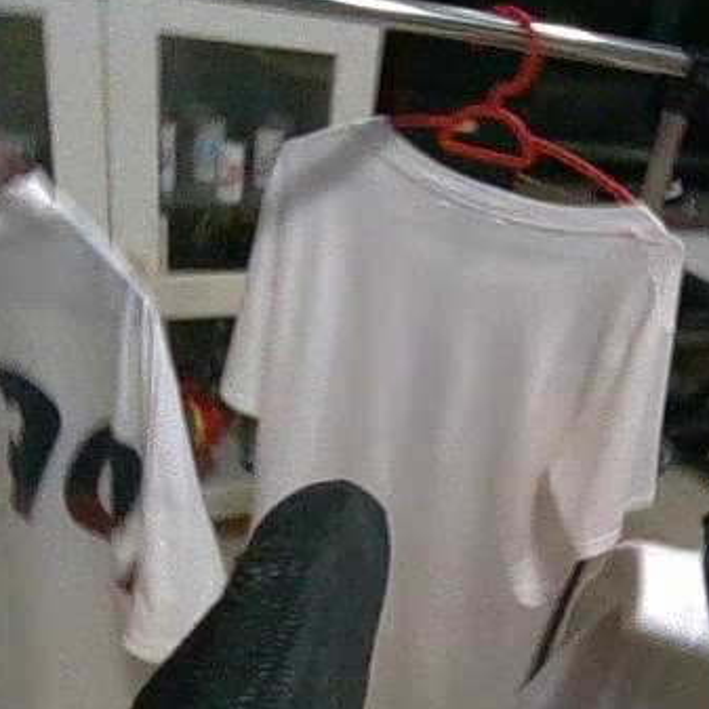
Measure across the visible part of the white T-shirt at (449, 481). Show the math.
Real span ≈ 34.9 cm
Opposite edges: (260, 437), (619, 522)
Span in the image = √((619 - 260)² + (522 - 437)²) = 369 px
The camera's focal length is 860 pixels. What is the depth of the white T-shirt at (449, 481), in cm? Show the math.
Depth = focal length · real span / span in the image = 860 · 34.9 / 369 = 81.3 cm
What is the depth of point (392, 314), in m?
0.772
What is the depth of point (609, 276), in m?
0.711
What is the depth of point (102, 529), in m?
0.574
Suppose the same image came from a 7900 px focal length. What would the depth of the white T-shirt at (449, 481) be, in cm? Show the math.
Depth = focal length · real span / span in the image = 7900 · 34.9 / 369 = 747.2 cm
